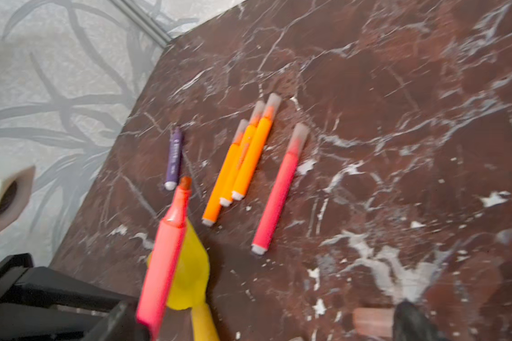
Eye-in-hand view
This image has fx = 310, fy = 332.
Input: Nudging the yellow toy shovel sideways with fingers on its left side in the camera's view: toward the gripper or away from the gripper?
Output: toward the gripper
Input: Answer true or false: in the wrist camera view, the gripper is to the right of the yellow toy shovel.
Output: true
